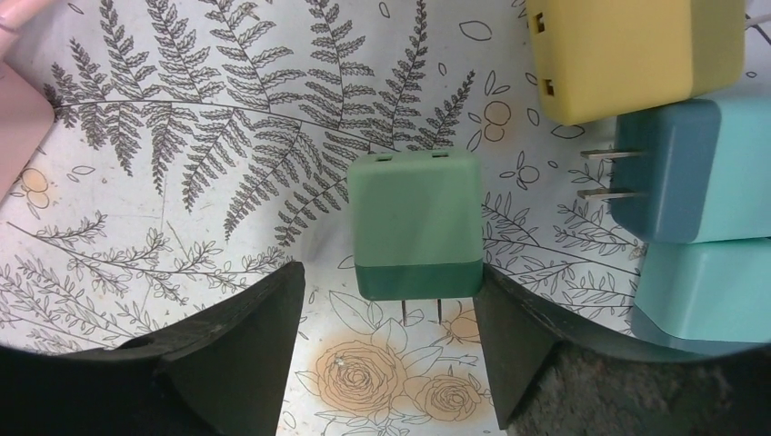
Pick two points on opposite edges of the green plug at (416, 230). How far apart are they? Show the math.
Actual size ~ 4.0 cm
Endpoints: (353, 235), (481, 225)
Apparent size = sqrt((481 - 353)**2 + (235 - 225)**2) = 128 px
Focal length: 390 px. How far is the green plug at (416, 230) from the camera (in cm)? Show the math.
Depth = focal length * actual size / apparent size = 390 * 4.0 / 128 = 12.2 cm
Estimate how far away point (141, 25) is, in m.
0.130
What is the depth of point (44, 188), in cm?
15.3
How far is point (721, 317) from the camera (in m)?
0.122
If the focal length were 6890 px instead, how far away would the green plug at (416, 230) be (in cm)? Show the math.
Depth = focal length * actual size / apparent size = 6890 * 4.0 / 128 = 215.3 cm
